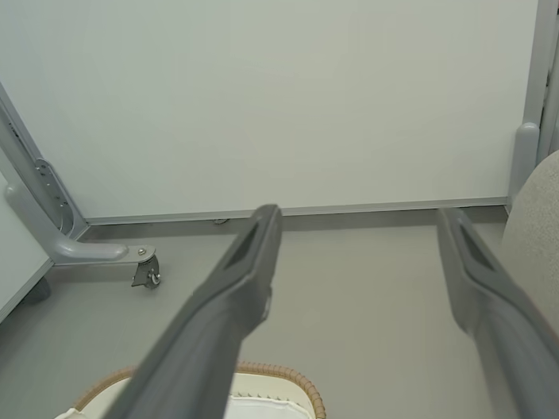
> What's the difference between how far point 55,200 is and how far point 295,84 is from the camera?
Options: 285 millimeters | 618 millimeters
285 millimeters
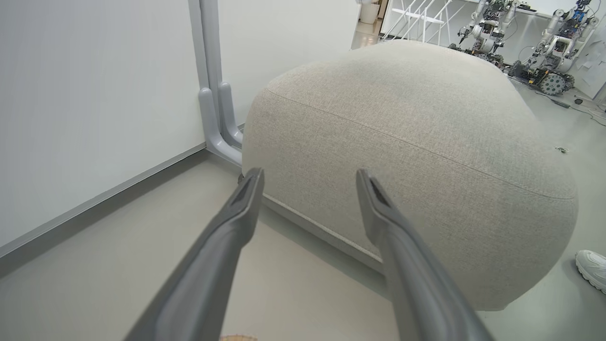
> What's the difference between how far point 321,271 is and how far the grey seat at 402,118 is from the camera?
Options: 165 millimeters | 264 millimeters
165 millimeters
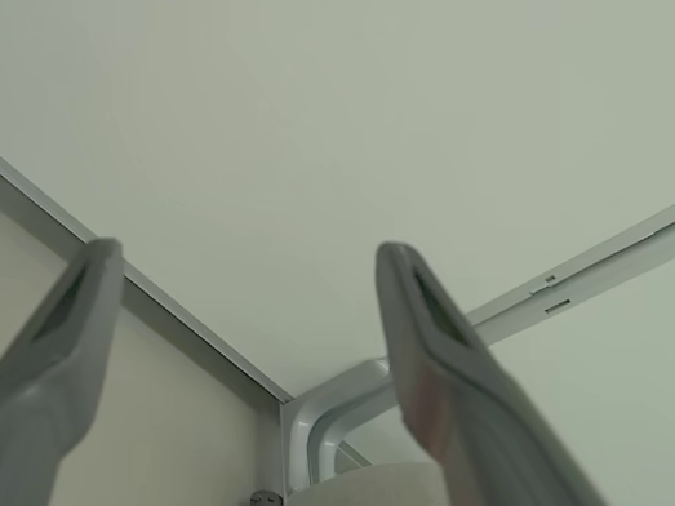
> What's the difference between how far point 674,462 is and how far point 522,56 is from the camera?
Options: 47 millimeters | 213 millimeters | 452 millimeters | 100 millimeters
452 millimeters
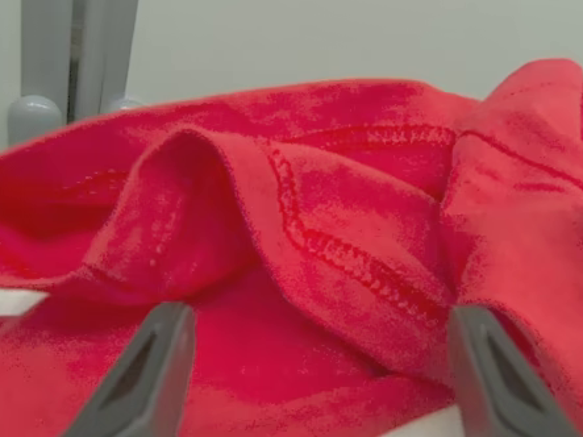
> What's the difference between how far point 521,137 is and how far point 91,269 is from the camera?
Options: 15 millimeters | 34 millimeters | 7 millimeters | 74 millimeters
34 millimeters
